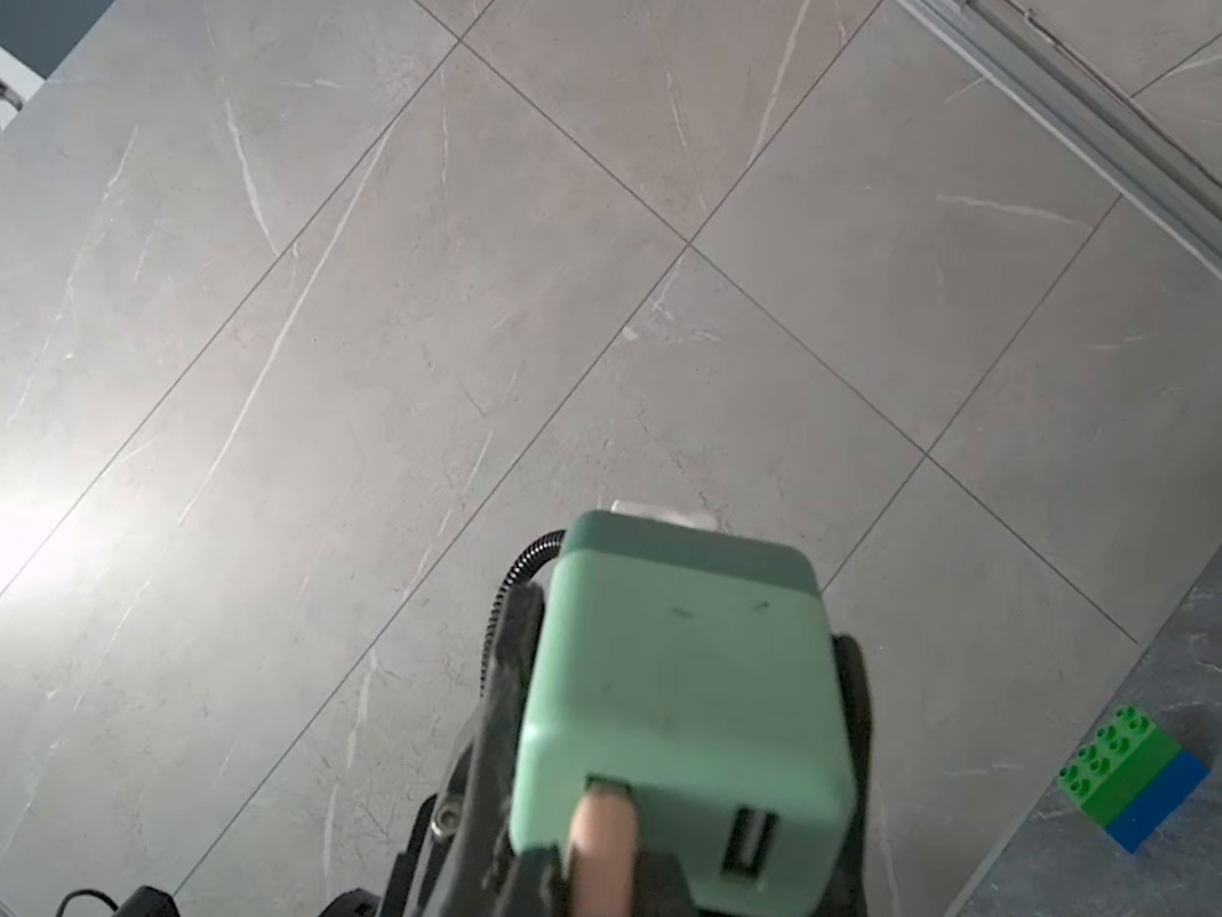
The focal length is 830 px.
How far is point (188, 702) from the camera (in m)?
0.642
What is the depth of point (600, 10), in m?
0.696
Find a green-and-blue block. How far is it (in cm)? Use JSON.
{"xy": [1187, 771], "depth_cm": 47.3}
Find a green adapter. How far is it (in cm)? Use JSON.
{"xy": [685, 704], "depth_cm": 10.2}
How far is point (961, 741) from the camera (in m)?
0.648
